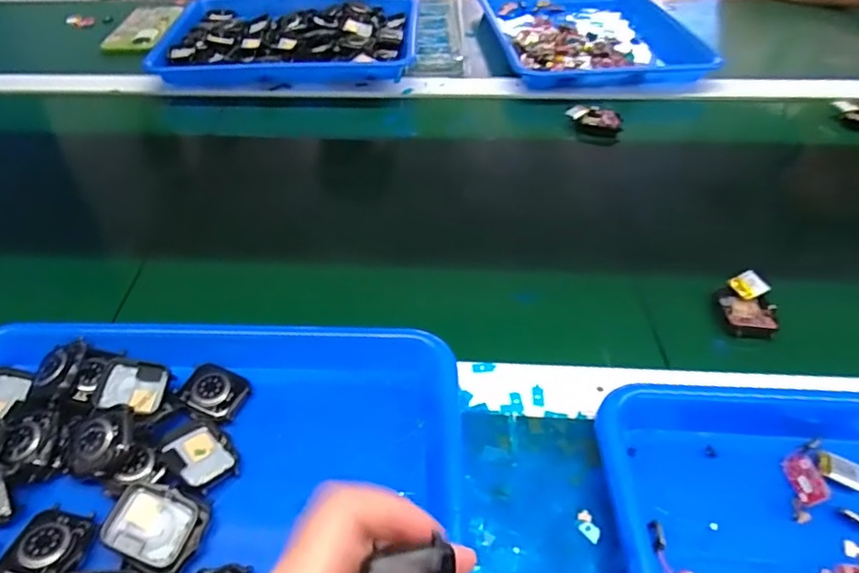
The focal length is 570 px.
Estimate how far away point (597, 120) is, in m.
0.625
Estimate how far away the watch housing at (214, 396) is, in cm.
38.2
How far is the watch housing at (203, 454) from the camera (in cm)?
34.8
